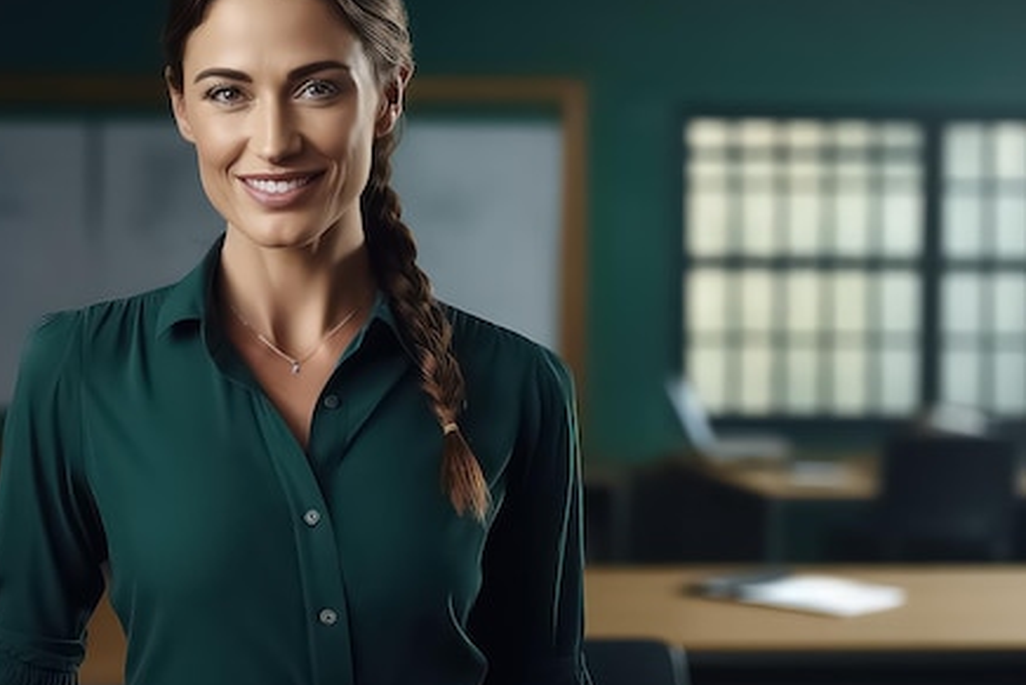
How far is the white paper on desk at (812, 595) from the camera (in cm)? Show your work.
Edge pixels: (744, 586), (898, 607)
Real span ~ 29.4 cm
Span in pixels = sqrt((898 - 744)**2 + (607 - 586)**2) = 155 px
Focal length ~ 1920 px
Distance = focal length * real span / span in pixels = 1920 * 29.4 / 155 = 364.2 cm
